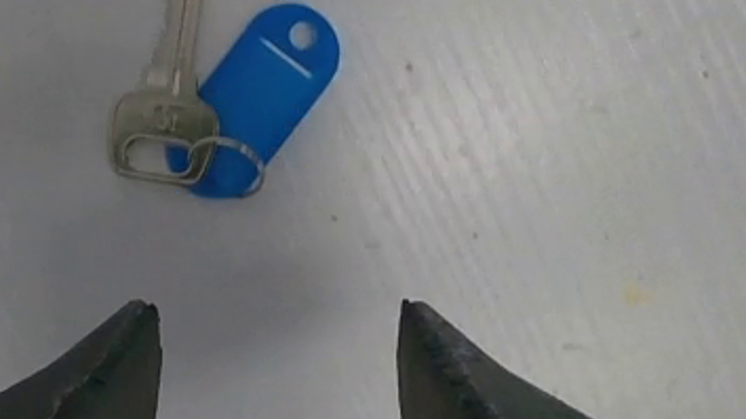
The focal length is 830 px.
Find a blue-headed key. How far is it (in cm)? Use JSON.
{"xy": [277, 68], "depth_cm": 17.9}
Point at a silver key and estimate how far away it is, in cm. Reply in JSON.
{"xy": [165, 112], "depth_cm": 18.1}
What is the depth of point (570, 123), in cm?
18.8
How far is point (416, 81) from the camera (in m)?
0.185
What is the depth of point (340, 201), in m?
0.188
